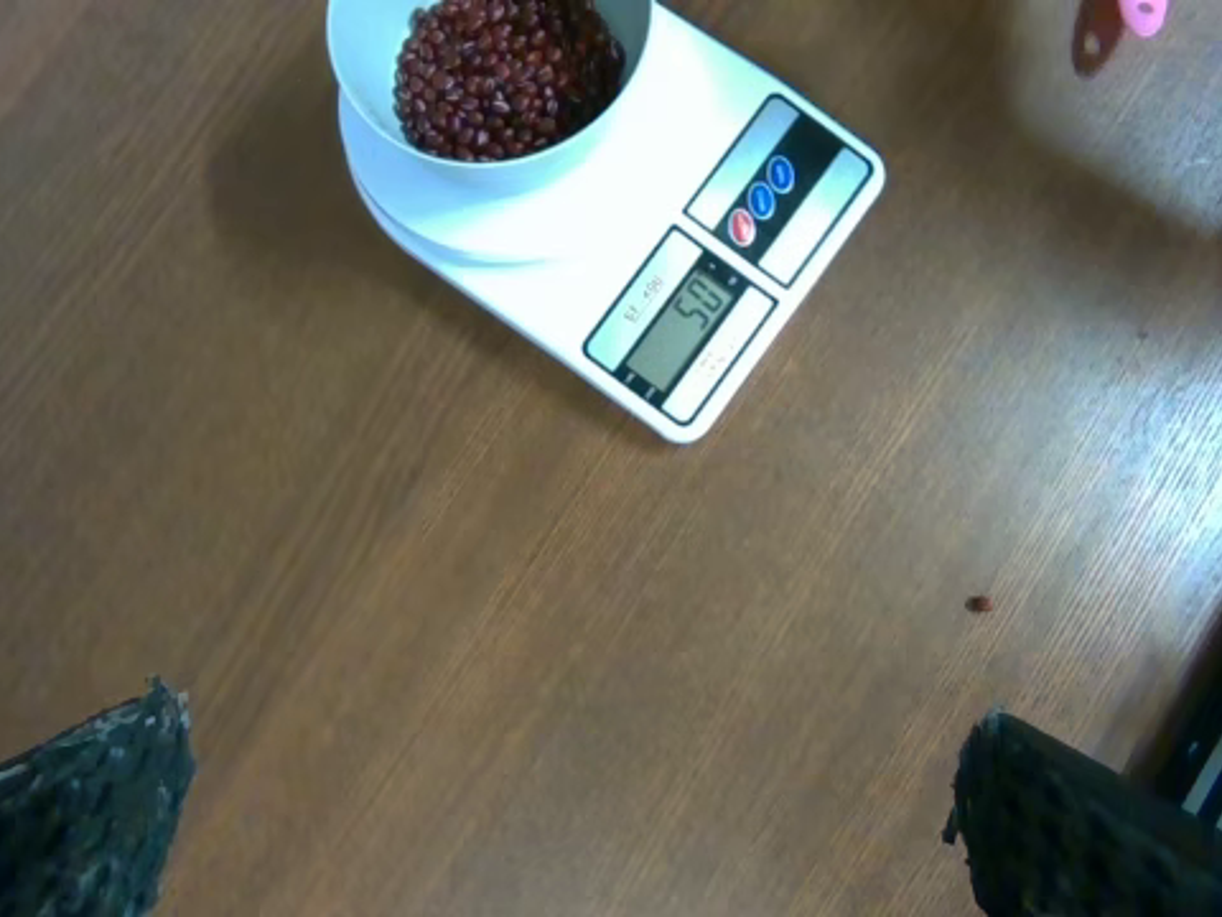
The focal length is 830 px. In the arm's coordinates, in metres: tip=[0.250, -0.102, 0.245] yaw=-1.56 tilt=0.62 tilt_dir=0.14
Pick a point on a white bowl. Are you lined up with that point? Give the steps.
White bowl: at (530, 169)
Spot straight below the gripper: (638, 633)
Error right in the image ≈ -0.037 m
Error up in the image ≈ 0.168 m
Image right, in the arm's axes = (cos(yaw), sin(yaw)) = (cos(-1.56), sin(-1.56)) = (0.011, -1.000)
Image up, in the arm's axes = (-sin(yaw), cos(yaw)) = (1.000, 0.011)
Move = error right × image right + error up × image up = -0.037 × (0.011, -1.000) + 0.168 × (1.000, 0.011) = (0.168, 0.039) m
Goal = tip + move = (0.250, -0.102) + (0.168, 0.039) = (0.418, -0.063) m
Distance to move = √(0.168² + 0.039²) = 0.172 m
Lined up (within 0.02 m)? 0.172 ≥ 0.02, so no
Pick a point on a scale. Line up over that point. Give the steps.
Scale: at (650, 263)
Spot straight below the gripper: (638, 633)
Error right in the image ≈ 0.006 m
Error up in the image ≈ 0.153 m
Image right, in the arm's axes = (cos(yaw), sin(yaw)) = (cos(-1.56), sin(-1.56)) = (0.011, -1.000)
Image up, in the arm's axes = (-sin(yaw), cos(yaw)) = (1.000, 0.011)
Move = error right × image right + error up × image up = 0.006 × (0.011, -1.000) + 0.153 × (1.000, 0.011) = (0.153, -0.004) m
Goal = tip + move = (0.250, -0.102) + (0.153, -0.004) = (0.403, -0.106) m
Distance to move = √(0.153² + (-0.004)²) = 0.153 m
Lined up before the move (within 0.02 m)? 0.153 ≥ 0.02, so no
